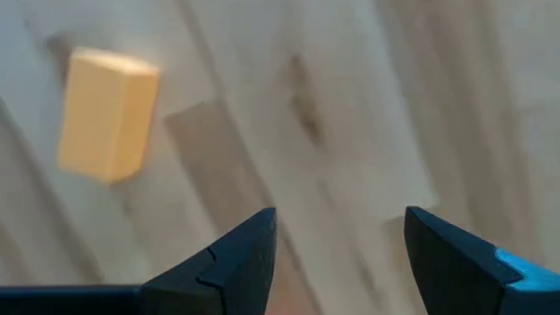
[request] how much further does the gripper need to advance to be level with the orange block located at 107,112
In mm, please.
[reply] Looks like 55 millimetres.
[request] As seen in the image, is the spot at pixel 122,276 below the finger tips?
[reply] Yes.
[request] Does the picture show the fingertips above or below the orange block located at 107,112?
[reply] The fingertips appear below the orange block located at 107,112 in the picture.
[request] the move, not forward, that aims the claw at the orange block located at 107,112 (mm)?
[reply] Jog 108 millimetres to the left and 26 millimetres up.
